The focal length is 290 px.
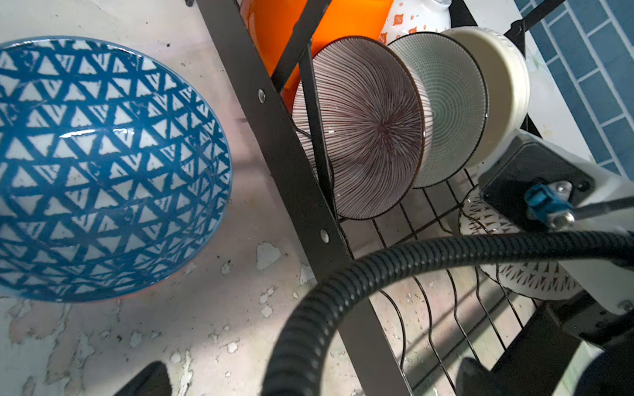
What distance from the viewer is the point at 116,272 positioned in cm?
14.4

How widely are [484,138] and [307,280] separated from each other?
0.186 meters

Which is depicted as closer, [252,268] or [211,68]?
[252,268]

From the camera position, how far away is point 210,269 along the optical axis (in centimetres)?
20.3

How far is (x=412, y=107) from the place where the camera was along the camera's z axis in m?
0.202

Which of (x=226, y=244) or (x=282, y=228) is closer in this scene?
(x=226, y=244)

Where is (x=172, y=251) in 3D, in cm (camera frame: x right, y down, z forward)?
(-7.6, 2.6, 15.1)

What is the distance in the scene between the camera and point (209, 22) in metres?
0.230

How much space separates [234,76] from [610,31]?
2.295 feet

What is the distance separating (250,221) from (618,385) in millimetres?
200

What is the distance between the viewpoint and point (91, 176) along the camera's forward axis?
0.553 ft

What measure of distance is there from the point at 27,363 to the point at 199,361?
87 mm

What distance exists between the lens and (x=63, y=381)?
0.153m

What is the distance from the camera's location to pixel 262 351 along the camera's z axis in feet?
0.658

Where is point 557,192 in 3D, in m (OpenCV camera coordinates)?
(0.105, -0.002, 0.132)

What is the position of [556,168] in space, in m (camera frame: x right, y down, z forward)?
(0.104, -0.012, 0.130)

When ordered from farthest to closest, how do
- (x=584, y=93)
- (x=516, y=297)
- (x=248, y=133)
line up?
(x=584, y=93)
(x=516, y=297)
(x=248, y=133)

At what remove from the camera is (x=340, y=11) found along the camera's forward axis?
0.200 metres

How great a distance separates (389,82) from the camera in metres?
0.212

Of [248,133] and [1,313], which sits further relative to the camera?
[248,133]

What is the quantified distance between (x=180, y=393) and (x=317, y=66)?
0.217m

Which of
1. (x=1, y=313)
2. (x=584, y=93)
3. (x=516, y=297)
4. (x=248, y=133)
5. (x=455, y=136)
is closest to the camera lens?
(x=1, y=313)

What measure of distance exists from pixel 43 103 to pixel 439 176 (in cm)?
25.7
